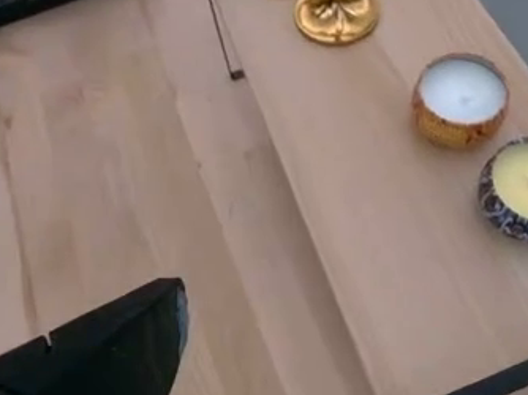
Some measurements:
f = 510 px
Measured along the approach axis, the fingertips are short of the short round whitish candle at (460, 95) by 236 mm.
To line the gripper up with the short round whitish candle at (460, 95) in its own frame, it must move 7 mm up.
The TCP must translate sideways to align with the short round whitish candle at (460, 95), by 80 mm right.
